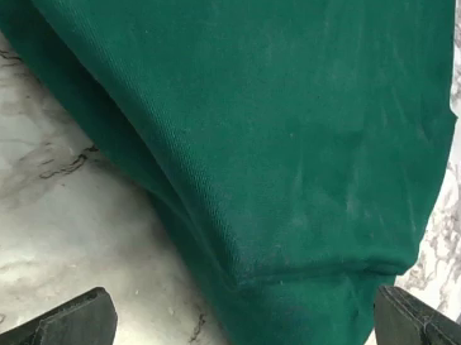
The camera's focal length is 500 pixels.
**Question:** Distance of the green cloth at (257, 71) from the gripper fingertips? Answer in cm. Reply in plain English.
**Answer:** The distance from the fingertips to the green cloth at (257, 71) is 8.0 cm.

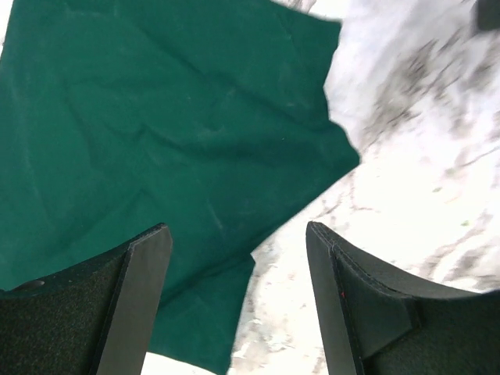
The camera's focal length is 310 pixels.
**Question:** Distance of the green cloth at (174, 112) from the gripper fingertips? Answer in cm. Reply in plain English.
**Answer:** The distance from the fingertips to the green cloth at (174, 112) is 9.7 cm.

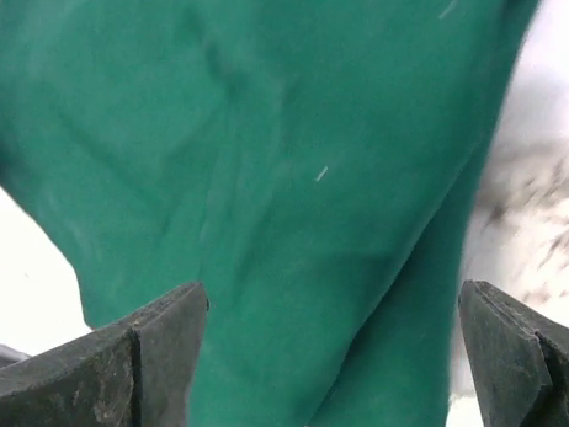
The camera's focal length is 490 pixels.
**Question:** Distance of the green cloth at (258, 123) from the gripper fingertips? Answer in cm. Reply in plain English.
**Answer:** The distance from the fingertips to the green cloth at (258, 123) is 8.2 cm.

